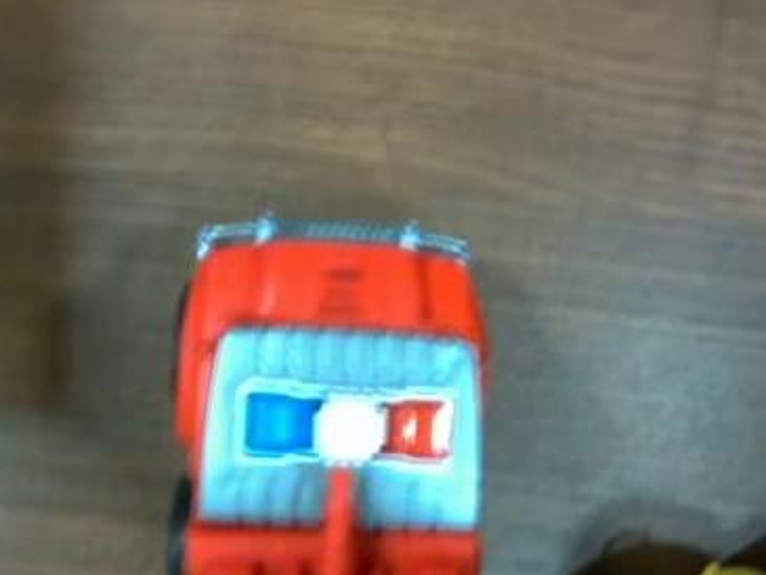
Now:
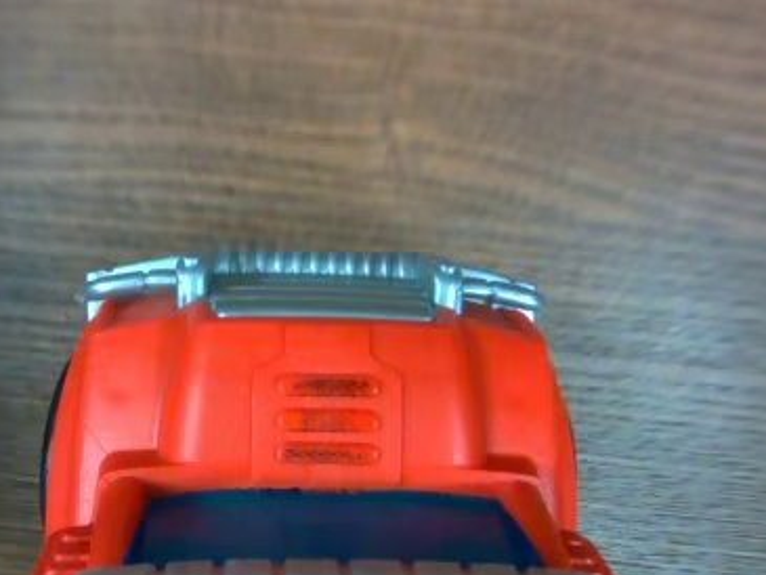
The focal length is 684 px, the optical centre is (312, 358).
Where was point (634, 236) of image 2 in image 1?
[569, 214]
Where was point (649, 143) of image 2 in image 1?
[579, 147]
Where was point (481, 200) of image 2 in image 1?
[455, 187]
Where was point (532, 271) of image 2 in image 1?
[493, 240]
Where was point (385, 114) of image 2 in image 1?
[384, 124]
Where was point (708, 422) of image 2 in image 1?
[630, 357]
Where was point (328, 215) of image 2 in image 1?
[342, 197]
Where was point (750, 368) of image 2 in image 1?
[660, 316]
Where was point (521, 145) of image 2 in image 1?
[484, 148]
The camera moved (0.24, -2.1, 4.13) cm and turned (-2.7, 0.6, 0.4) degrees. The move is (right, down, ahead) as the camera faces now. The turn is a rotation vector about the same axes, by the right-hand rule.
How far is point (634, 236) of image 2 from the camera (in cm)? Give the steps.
In image 1: (569, 214)
Lens distortion: small
Corrected for the turn = (569, 214) rotated by (2.7, -0.6, -0.4) degrees = (563, 179)
Parallax in x = 563 - 634 = -71 px
Pixels from centre = 563 - 312 = 251 px
Depth = (focal length × move right - pixels from centre × move ahead) / parallax = (684 × 0.24 - 251 × 4.13) / (-71) = (164.16 - 1036.63) / (-71) = -872.47 / (-71) = 12.3 cm
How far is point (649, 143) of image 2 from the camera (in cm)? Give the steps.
In image 1: (579, 147)
Lens distortion: small
Corrected for the turn = (579, 147) rotated by (2.7, -0.6, -0.4) degrees = (573, 110)
Parallax in x = 573 - 649 = -76 px
Pixels from centre = 573 - 312 = 261 px
Depth = (focal length × move right - pixels from centre × move ahead) / parallax = (684 × 0.24 - 261 × 4.13) / (-76) = (164.16 - 1077.93) / (-76) = -913.77 / (-76) = 12.0 cm
